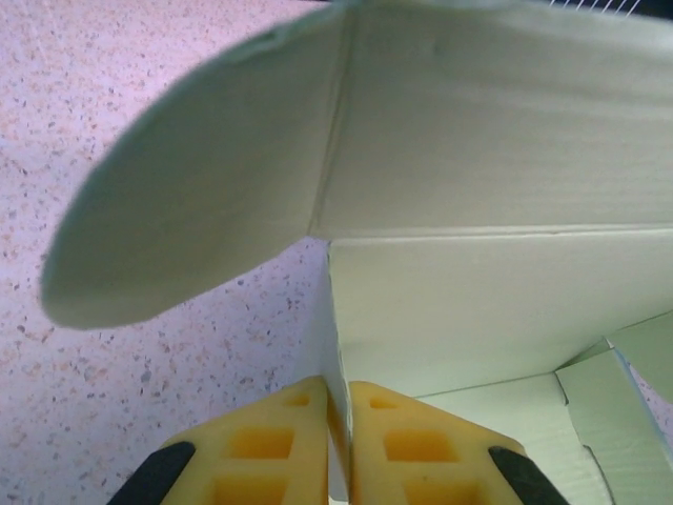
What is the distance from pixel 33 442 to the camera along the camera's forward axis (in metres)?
0.161

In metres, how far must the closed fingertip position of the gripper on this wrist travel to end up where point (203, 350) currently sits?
0.120

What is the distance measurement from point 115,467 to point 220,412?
44mm

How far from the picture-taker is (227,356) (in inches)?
7.65

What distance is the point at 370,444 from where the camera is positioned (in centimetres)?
6.3

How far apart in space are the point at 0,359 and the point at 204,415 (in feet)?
0.298

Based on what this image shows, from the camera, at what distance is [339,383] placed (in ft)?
0.252

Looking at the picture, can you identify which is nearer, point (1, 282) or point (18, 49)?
point (1, 282)

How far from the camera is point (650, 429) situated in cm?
16.7

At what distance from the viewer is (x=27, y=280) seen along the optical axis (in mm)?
195

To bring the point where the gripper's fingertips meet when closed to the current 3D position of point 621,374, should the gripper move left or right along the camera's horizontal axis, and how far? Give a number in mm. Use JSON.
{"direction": "right", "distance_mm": 124}

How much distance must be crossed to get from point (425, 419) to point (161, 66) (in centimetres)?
31.7

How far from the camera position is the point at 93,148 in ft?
0.807

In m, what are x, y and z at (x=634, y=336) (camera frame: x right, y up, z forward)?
(0.125, -0.035, 0.169)

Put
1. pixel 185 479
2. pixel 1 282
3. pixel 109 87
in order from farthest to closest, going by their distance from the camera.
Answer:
1. pixel 109 87
2. pixel 1 282
3. pixel 185 479

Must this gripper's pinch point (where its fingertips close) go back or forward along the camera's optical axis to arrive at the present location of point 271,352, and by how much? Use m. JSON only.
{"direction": "forward", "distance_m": 0.106}

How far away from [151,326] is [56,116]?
6.33 inches

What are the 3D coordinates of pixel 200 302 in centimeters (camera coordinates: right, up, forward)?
(-6.9, -2.5, 20.6)

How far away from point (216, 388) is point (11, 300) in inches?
4.13

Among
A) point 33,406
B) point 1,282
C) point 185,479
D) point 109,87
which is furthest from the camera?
point 109,87

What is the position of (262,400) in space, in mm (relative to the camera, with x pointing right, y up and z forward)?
(-14, -29, 79)

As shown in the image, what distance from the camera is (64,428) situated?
165 mm

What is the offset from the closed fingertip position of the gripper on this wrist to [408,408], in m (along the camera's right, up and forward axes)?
(0.012, 0.005, -0.018)

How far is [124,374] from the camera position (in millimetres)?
181

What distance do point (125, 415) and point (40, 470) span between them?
33 millimetres

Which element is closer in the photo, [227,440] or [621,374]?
[227,440]

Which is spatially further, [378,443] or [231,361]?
[231,361]
